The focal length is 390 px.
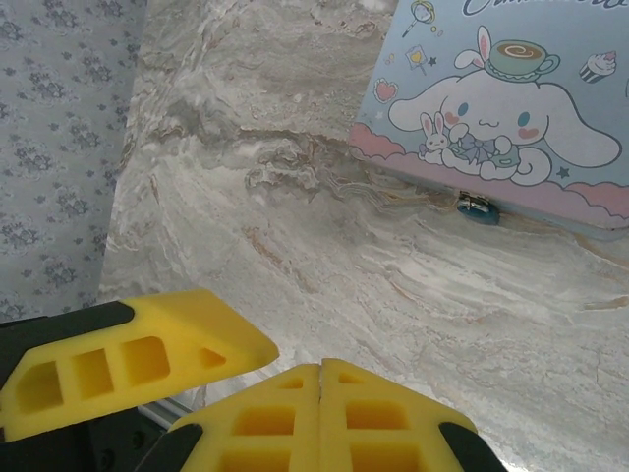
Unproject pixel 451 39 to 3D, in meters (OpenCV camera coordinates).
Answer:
(0.084, -0.122, 0.238)

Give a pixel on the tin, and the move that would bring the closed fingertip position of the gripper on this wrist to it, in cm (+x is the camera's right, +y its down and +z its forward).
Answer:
[511,108], offset (10.8, -10.7, 12.0)

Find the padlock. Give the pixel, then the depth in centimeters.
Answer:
(479, 209), 25.6 centimeters

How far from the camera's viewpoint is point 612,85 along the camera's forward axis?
0.187m

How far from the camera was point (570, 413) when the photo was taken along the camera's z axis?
24.1 centimetres

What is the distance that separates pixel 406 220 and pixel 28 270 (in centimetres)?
58.8

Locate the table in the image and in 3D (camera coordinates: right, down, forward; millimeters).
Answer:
(295,246), at (-21, 11, 387)

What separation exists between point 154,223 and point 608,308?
1.676ft

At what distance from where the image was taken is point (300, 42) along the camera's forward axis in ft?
1.366

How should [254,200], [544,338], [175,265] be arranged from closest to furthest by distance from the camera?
[544,338], [254,200], [175,265]

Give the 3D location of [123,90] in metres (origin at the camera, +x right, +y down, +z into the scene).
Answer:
(-0.344, -0.258, 0.679)

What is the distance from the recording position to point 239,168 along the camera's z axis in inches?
17.66

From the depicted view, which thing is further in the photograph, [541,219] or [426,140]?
[541,219]

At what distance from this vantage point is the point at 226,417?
0.218 feet

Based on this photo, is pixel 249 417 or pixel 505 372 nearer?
pixel 249 417

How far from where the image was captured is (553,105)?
0.201 metres

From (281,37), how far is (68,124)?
1.332ft

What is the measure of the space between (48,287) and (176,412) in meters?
0.327

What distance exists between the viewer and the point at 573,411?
241mm

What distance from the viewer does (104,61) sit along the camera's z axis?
25.56 inches
